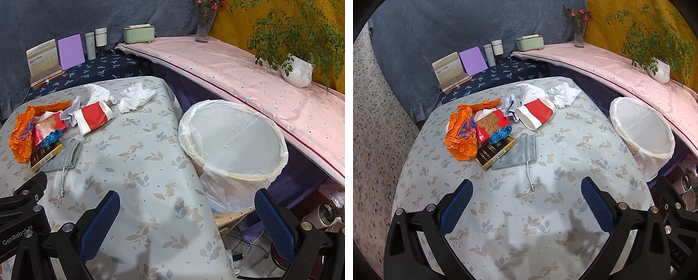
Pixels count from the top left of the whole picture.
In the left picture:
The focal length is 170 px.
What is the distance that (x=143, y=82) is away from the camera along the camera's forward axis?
0.54 m

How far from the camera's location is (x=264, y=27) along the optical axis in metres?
0.55

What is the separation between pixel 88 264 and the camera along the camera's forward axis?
0.15m

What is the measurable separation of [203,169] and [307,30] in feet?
2.30

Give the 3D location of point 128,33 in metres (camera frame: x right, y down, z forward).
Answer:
(-0.285, -0.646, 0.833)

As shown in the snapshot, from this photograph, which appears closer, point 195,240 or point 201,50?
point 195,240

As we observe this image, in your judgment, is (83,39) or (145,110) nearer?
(145,110)

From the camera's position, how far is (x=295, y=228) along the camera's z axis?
0.06m

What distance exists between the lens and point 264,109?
0.38m

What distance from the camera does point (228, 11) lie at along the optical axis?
34.40 inches

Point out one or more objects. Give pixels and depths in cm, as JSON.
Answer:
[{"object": "thin translucent plastic bin liner", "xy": [232, 136], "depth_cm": 47.4}]

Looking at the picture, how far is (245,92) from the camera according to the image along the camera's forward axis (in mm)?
433

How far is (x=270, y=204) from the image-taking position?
0.08 m

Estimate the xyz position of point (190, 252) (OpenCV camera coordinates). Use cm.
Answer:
(2.0, 14.5, 17.9)

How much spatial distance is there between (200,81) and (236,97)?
0.453 ft

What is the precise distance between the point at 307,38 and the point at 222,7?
78.1cm

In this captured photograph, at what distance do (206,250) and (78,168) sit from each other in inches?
10.14

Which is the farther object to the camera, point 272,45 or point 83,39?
point 83,39
